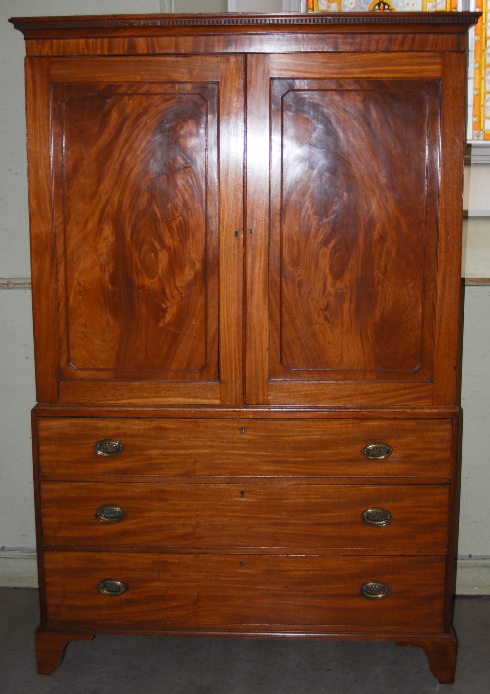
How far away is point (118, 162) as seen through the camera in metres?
2.00

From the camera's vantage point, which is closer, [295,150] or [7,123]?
[295,150]

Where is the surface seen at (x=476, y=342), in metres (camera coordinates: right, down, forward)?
(0.97, -0.02, 2.64)

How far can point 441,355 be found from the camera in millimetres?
2043

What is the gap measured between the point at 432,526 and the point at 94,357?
49.4 inches

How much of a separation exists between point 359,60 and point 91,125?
858mm

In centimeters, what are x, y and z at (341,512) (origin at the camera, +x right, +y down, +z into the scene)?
(32, 55, 208)

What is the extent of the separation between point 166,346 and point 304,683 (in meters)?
1.24

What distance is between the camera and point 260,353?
205 centimetres

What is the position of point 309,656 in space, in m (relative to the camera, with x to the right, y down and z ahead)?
(0.24, 1.13, 2.29)

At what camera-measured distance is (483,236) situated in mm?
2607

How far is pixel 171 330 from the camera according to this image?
6.76 ft

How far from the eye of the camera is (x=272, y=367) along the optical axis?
2.06m

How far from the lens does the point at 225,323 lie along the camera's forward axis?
2.04m

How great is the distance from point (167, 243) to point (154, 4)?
1.21 m

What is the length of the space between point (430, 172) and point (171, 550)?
58.9 inches

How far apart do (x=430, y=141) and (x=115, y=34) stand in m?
1.03

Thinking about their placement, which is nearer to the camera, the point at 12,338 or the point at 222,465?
the point at 222,465

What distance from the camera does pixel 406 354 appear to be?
2.05 m

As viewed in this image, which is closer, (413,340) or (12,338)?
(413,340)

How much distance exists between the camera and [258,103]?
6.35 ft
